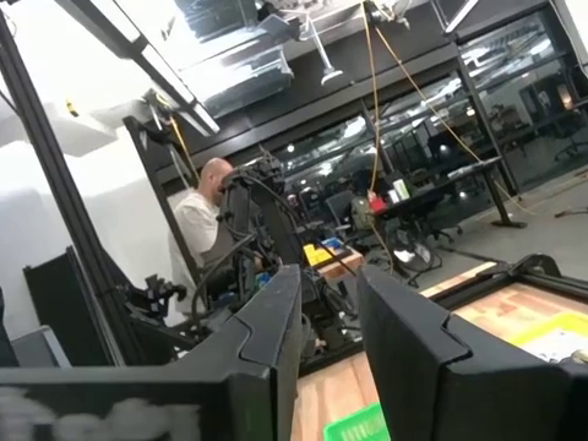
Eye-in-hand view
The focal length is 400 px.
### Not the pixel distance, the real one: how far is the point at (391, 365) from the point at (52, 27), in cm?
308.1 centimeters.

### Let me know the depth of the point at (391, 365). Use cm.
8.4 centimeters.

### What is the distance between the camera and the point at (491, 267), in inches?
33.2 inches.

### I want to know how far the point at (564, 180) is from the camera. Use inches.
178.0 inches.

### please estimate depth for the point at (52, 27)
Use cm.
246.5 centimeters.

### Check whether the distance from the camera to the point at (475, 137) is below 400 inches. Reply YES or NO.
YES.

